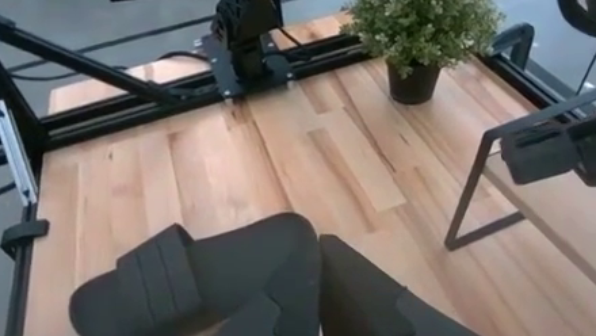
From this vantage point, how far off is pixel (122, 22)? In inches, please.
109
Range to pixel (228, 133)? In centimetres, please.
68
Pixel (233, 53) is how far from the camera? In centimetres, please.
71
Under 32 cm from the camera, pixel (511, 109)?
No
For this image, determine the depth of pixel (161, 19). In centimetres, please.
271
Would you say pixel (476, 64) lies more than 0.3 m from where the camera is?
Yes
